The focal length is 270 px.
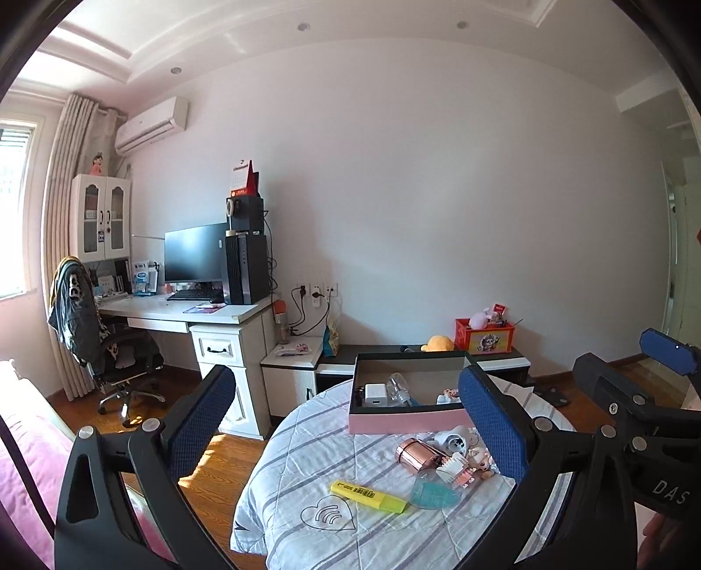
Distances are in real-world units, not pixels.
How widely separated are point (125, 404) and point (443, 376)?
1.883 m

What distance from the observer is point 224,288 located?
4.416 ft

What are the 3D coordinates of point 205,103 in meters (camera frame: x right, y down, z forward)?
(-1.097, -1.455, 1.538)

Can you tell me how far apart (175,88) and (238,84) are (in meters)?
0.749

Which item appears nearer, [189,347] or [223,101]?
[223,101]

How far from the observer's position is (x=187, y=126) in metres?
1.582

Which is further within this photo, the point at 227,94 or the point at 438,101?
the point at 227,94

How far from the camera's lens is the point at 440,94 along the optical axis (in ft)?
4.493

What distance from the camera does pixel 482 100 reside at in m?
1.336

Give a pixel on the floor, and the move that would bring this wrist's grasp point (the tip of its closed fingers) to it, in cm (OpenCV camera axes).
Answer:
[206,465], offset (-69.9, 85.6, 88.6)

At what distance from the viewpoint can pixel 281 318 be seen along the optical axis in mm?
1544

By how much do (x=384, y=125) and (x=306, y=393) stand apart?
1632mm

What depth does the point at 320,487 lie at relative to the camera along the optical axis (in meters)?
0.299

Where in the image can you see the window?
(15, 211)

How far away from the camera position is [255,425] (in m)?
1.248

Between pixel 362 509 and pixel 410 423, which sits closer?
pixel 362 509

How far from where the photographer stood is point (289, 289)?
1653 mm

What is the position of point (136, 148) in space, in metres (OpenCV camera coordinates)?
(-1.857, -1.252, 1.617)

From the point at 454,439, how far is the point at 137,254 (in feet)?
8.124
